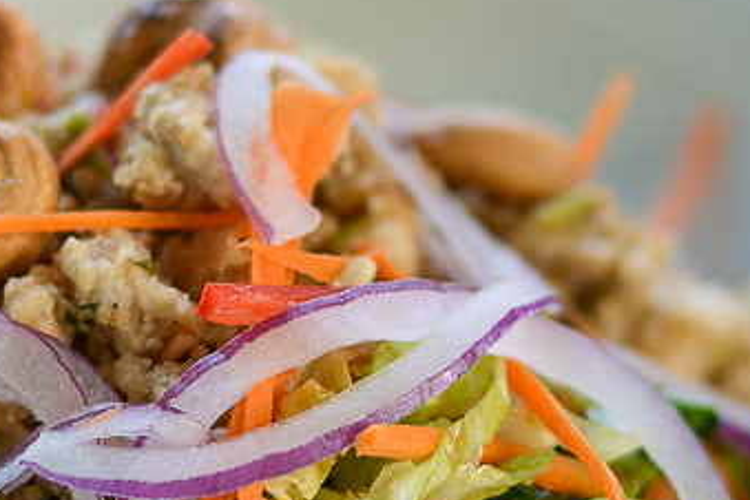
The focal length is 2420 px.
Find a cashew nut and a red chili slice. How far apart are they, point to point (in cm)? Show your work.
Cashew nut: pixel (173, 21), depth ≈ 34.9 cm
Red chili slice: pixel (253, 301), depth ≈ 29.6 cm
Gap in the image plane ≈ 4.3 cm
Depth gap = 34.9 − 29.6 = 5.3 cm
Total distance = √(gap in the image plane² + depth gap²) = √(4.3² + 5.3²) = 6.8 cm
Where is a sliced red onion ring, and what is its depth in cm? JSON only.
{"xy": [370, 394], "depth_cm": 29.1}
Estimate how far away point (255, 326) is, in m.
0.29
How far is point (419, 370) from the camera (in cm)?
29.4
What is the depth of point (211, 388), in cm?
28.7
